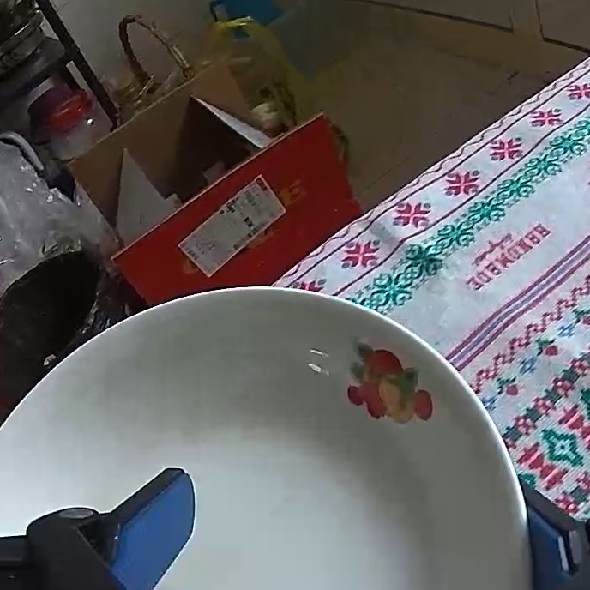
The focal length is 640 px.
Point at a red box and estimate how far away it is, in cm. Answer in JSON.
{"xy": [177, 141], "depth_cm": 96.8}
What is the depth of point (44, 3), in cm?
103.4
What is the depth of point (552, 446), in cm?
18.9
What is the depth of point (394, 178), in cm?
118.9
